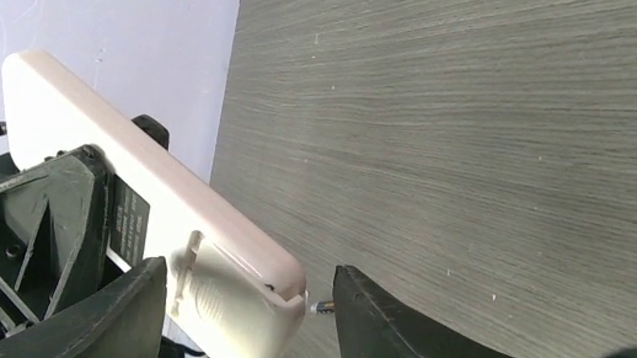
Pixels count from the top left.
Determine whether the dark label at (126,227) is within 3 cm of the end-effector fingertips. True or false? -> false
